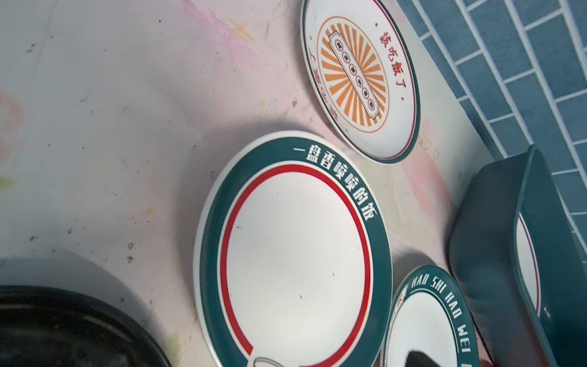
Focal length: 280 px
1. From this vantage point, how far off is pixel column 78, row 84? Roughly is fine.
142 millimetres.
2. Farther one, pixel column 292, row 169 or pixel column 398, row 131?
Pixel column 398, row 131.
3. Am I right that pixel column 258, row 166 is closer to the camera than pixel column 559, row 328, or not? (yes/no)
Yes.
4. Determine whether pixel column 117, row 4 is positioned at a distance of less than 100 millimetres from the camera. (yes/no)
No.
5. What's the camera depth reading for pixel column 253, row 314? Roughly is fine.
180 millimetres.
